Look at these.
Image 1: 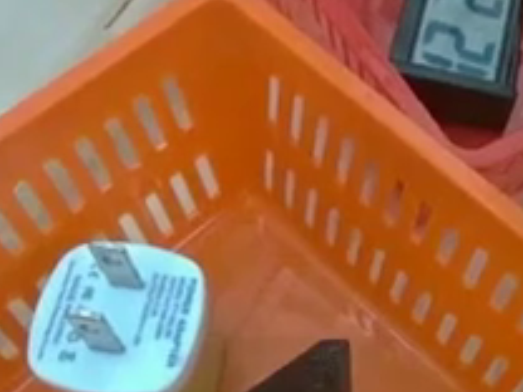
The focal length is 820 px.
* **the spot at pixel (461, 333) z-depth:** 0.171 meters
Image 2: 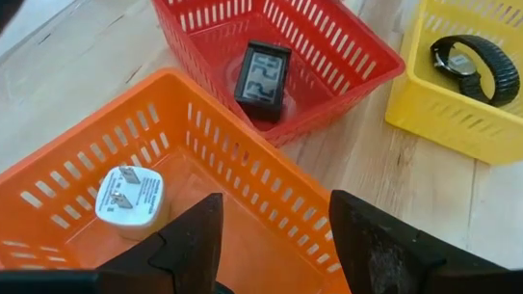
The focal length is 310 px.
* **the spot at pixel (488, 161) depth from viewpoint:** 0.231 meters
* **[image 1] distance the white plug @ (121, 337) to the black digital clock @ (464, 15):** 0.129 meters
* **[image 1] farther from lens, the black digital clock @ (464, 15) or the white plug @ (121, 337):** the black digital clock
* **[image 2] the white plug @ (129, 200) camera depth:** 0.151 meters
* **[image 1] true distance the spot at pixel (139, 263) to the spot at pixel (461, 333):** 0.068 meters
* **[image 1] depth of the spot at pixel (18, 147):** 0.159 meters
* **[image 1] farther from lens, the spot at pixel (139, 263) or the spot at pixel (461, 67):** the spot at pixel (461, 67)
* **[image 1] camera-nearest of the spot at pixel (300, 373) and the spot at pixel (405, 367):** the spot at pixel (300, 373)
